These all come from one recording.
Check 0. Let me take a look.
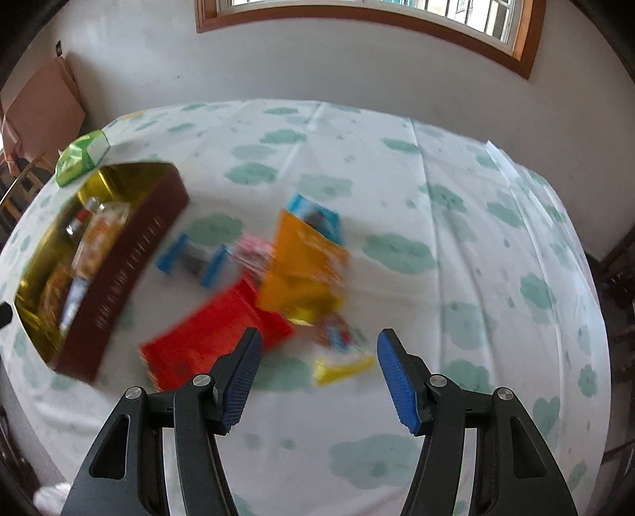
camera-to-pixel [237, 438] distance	12.9 centimeters.
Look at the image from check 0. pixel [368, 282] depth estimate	19.7 centimeters.
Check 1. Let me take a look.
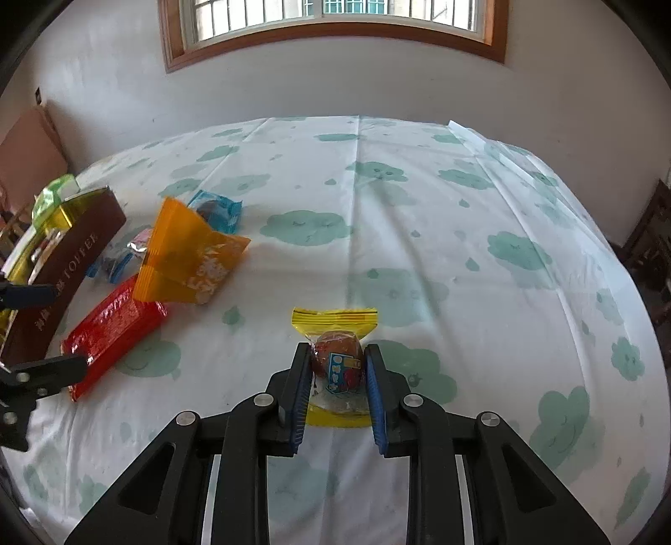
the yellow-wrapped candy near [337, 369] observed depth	10.3 centimeters.
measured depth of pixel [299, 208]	21.5 centimeters.
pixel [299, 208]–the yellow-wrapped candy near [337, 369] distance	15.4 centimeters.
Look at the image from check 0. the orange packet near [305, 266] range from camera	15.6 centimeters.
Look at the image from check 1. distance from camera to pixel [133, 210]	24.1 centimeters.
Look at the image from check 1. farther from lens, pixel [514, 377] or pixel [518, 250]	Pixel [518, 250].
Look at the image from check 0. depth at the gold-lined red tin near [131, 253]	17.1 centimeters.
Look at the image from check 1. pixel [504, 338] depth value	13.3 centimeters.
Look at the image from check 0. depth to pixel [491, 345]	16.7 centimeters.
